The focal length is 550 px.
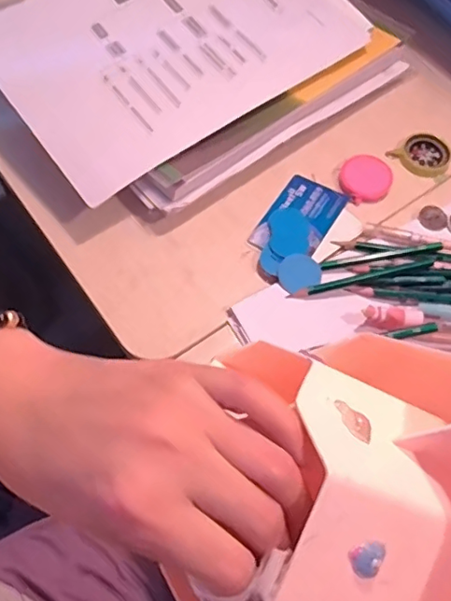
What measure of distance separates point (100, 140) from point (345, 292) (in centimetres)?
22.9

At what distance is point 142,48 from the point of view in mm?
481

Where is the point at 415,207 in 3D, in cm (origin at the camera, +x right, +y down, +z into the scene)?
(16.7, -8.1, 48.4)

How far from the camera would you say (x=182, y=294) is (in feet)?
1.433

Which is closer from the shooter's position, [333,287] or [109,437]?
[109,437]

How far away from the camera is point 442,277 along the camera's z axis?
16.87 inches

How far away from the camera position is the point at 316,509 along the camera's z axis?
0.192 m

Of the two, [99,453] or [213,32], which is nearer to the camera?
[99,453]

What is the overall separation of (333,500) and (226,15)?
45.6cm

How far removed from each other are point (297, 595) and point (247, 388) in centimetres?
7.4

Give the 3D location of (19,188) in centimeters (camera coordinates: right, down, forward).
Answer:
(-18.0, -9.8, 47.3)

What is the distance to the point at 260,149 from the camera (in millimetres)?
472

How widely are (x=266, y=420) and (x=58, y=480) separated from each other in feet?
0.249

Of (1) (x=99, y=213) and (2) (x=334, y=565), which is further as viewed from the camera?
(1) (x=99, y=213)

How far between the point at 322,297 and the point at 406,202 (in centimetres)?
13.1

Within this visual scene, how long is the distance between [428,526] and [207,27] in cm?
44.9

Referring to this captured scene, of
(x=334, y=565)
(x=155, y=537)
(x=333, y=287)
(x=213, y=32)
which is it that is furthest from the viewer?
(x=213, y=32)

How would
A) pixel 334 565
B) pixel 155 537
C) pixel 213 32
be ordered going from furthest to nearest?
pixel 213 32
pixel 334 565
pixel 155 537

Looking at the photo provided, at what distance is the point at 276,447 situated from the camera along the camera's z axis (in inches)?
7.82

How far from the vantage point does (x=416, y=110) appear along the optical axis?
0.546 m

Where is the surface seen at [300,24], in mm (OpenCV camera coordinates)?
(68, -252, 502)

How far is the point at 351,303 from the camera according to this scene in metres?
0.427

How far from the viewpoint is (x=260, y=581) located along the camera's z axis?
191 millimetres
